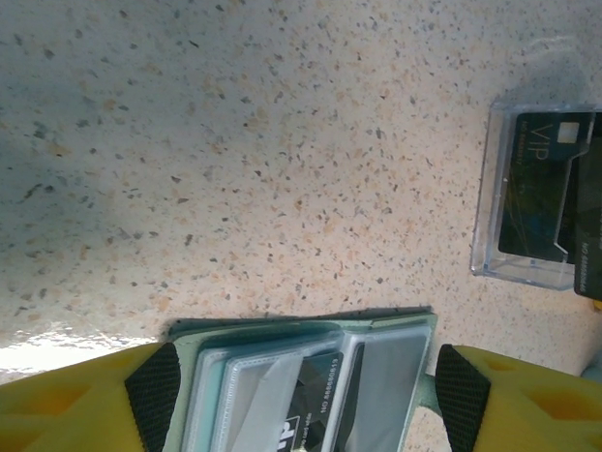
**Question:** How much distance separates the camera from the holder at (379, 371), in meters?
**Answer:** Roughly 0.196 m from the viewpoint.

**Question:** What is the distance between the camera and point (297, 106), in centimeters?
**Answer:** Looks like 14.7 cm.

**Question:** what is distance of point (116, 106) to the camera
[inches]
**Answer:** Roughly 4.4 in.

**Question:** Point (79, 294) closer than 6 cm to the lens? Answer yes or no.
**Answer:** no

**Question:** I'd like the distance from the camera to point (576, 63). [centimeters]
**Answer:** I'd say 26.0 cm.

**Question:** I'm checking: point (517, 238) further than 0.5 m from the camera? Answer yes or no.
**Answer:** no

